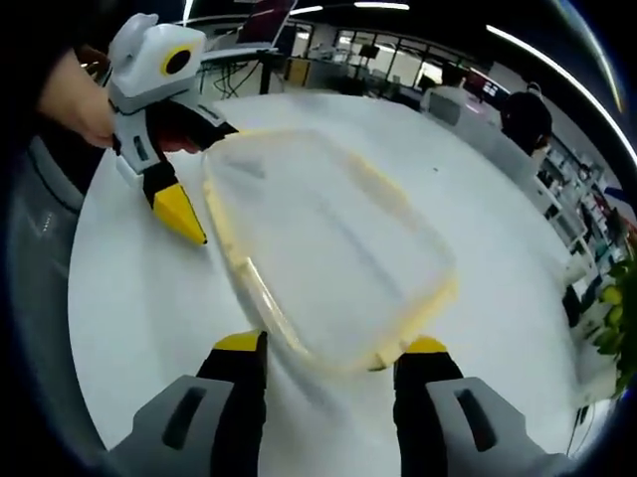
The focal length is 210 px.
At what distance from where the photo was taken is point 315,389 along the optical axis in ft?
0.36

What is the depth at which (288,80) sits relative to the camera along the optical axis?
3.88 metres

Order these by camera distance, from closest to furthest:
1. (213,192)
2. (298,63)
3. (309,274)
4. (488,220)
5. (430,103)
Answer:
(309,274) → (213,192) → (488,220) → (430,103) → (298,63)

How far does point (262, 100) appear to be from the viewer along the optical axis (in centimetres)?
44.7

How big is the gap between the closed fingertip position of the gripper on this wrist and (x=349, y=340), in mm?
15

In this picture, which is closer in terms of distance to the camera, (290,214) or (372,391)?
(372,391)

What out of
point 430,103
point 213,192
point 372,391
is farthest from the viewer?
point 430,103

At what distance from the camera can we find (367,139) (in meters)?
0.37

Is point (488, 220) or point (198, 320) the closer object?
point (198, 320)

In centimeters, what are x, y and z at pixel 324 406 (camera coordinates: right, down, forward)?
(-0.1, 10.3, 10.2)

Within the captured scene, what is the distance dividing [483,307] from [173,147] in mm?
366

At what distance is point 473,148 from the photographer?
0.69 m

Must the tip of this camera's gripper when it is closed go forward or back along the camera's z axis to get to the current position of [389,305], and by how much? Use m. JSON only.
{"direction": "forward", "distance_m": 0.030}

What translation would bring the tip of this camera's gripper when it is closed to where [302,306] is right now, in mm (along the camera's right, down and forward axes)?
(-29, -10, 16)

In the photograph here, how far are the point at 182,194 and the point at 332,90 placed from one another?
17.014ft

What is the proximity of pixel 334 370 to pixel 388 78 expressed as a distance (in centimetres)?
560.7

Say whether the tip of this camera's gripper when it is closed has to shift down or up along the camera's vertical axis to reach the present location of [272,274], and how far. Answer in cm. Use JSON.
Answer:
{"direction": "up", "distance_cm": 3.1}

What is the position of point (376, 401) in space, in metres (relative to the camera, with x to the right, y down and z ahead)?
(0.033, 0.107, 0.108)

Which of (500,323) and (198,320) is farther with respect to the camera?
(500,323)

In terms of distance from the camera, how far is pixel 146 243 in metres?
0.14

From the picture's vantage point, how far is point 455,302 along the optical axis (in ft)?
0.56

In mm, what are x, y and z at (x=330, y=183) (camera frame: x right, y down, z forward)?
(5, -70, 244)

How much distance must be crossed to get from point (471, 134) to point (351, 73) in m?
3.78

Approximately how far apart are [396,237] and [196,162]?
0.869ft

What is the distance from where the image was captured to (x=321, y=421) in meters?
0.10

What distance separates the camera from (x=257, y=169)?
234 millimetres

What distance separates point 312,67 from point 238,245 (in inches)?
207.25
